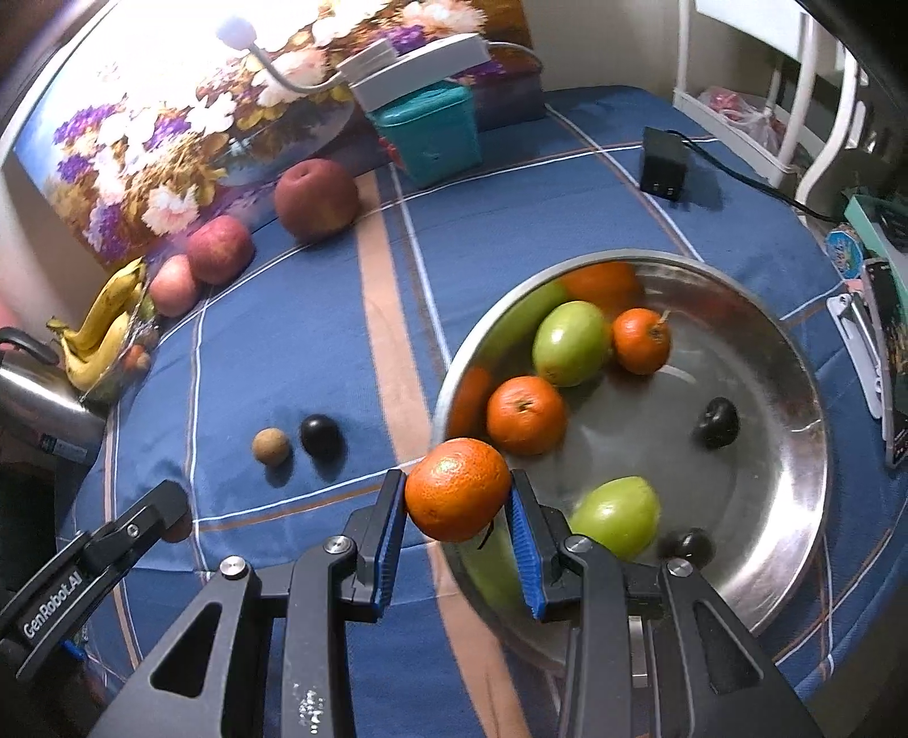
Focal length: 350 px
Determine the 3D coordinates of the black plug-in power adapter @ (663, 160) in the camera frame, defined as x right, y down, z forward, and express them in mm.
[164, -179, 189]
